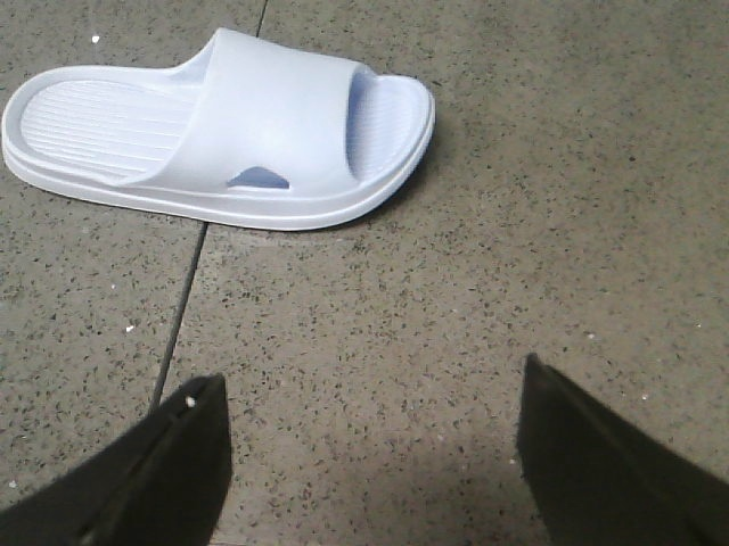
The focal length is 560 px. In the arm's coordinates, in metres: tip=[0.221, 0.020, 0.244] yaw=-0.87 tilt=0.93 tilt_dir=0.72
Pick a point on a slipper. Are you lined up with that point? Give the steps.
Slipper: at (259, 133)
Spot straight below the gripper: (384, 518)
Gap right in the image ≈ -0.056 m
Gap up in the image ≈ 0.168 m
Image right, in the arm's axes = (cos(yaw), sin(yaw)) = (cos(-0.87), sin(-0.87)) = (0.645, -0.764)
Image up, in the arm's axes = (-sin(yaw), cos(yaw)) = (0.764, 0.645)
Move = gap right × image right + gap up × image up = -0.056 × (0.645, -0.764) + 0.168 × (0.764, 0.645) = (0.092, 0.151) m
Goal = tip + move = (0.221, 0.020) + (0.092, 0.151) = (0.313, 0.171) m
Distance to move = √(0.092² + 0.151²) = 0.177 m
Lined up (within 0.02 m)? 0.177 ≥ 0.02, so no
